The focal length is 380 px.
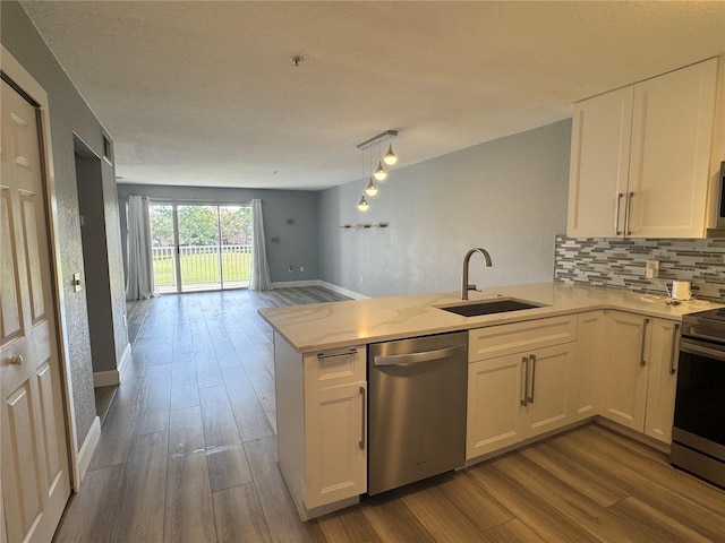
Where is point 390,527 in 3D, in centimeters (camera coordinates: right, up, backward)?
(13, -118, -176)

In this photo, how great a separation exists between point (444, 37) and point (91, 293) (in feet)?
11.1

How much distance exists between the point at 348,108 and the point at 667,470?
3091 mm

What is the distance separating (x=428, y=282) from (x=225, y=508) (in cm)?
384

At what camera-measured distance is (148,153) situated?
15.3ft

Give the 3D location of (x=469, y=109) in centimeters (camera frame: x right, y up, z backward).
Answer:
(84, 128, -300)

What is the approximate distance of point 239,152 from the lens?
4.61 meters

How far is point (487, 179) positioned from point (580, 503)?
3160mm

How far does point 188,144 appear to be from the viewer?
418 cm

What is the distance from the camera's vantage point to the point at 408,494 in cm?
198

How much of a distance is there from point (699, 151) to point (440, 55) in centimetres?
159

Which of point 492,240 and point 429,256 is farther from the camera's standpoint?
point 429,256

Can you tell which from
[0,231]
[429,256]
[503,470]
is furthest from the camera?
[429,256]

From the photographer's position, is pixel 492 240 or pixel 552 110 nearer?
pixel 552 110

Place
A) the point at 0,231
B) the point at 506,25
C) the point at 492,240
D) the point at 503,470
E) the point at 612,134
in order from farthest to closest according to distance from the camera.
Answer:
the point at 492,240, the point at 612,134, the point at 503,470, the point at 506,25, the point at 0,231

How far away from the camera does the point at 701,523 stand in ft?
5.75

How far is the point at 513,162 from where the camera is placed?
3.84 m

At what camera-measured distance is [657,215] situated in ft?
7.89

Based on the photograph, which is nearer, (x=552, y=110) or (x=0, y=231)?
(x=0, y=231)

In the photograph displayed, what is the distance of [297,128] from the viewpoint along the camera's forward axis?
3.53 m

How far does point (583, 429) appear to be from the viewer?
2604 mm

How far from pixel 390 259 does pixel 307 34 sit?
455 cm

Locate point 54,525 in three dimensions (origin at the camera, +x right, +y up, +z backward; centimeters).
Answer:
(-139, -115, -172)
